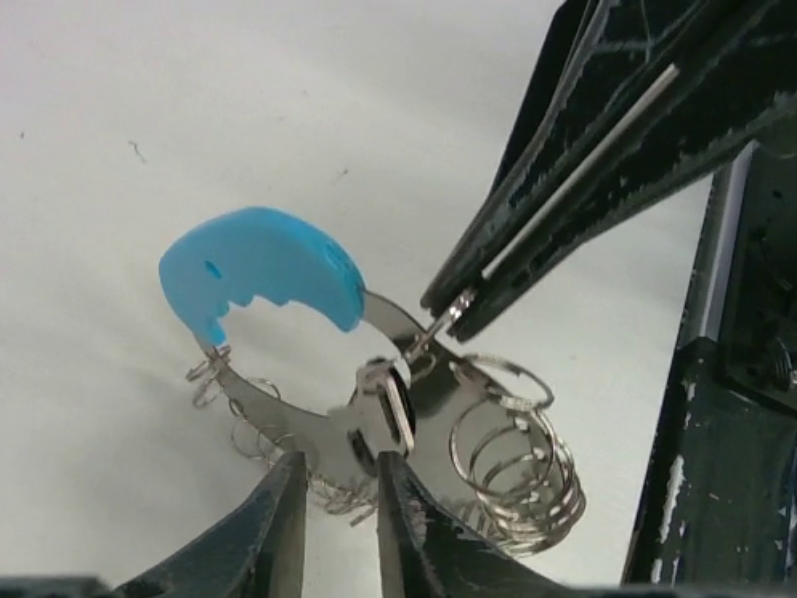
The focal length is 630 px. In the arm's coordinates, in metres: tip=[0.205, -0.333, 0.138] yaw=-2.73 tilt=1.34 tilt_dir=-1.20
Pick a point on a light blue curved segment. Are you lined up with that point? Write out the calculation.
Light blue curved segment: pixel (246, 255)
Where the gripper would land if lowered straight down: (299, 560)
Gap right in the picture: about -0.025 m
Gap up in the picture: about 0.043 m
Picture right, in the arm's axes = (cos(yaw), sin(yaw)) = (cos(-2.73), sin(-2.73)) = (-0.916, -0.400)
Picture up, in the arm's axes = (-sin(yaw), cos(yaw)) = (0.400, -0.916)
Move = gap right * picture right + gap up * picture up = -0.025 * (-0.916, -0.400) + 0.043 * (0.400, -0.916) = (0.040, -0.029) m
New position = tip + move = (0.205, -0.333) + (0.040, -0.029) = (0.245, -0.362) m
Distance to move = sqrt(0.040^2 + (-0.029)^2) = 0.049 m
Lined up (within 0.02 m)? 0.049 >= 0.02, so no
